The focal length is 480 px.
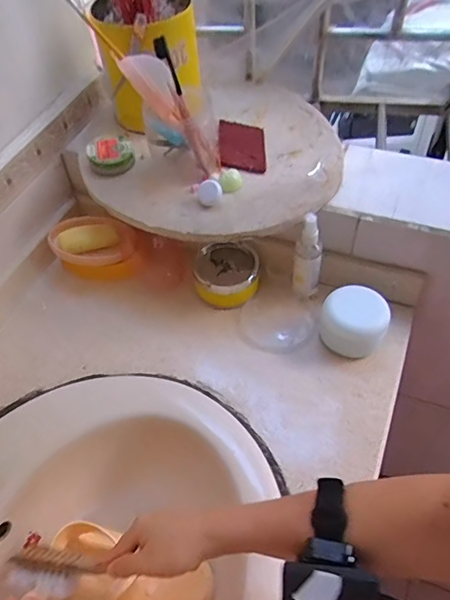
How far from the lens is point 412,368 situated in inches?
34.35

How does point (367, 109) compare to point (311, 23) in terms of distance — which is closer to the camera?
point (311, 23)

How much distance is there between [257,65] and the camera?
0.902m

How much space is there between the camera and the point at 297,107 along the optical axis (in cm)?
84.1

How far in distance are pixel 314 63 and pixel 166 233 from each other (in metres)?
0.466

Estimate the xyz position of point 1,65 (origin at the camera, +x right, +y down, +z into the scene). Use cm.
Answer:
(-30.2, -31.5, 68.2)

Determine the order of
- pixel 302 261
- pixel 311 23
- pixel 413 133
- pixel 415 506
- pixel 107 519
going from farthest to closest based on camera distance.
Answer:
pixel 413 133 → pixel 311 23 → pixel 302 261 → pixel 107 519 → pixel 415 506

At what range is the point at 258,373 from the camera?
665mm

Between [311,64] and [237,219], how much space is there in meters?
0.410

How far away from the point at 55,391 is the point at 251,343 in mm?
285

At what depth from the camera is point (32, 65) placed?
727 mm

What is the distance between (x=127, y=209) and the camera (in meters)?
0.693

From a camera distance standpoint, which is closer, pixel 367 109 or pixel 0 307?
pixel 0 307

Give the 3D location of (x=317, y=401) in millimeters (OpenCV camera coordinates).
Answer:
(124, 135, 636)

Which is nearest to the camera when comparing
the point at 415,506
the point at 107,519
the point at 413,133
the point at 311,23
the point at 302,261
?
the point at 415,506

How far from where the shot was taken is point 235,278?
0.726 meters

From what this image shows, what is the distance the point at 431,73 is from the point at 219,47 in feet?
1.223

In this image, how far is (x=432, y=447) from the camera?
961 millimetres

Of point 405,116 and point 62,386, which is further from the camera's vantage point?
point 405,116

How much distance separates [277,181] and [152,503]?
47.9 centimetres

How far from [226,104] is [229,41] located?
12.9cm

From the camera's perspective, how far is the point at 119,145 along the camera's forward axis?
748mm

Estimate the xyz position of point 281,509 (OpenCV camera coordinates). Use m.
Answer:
(0.047, 0.174, 0.389)
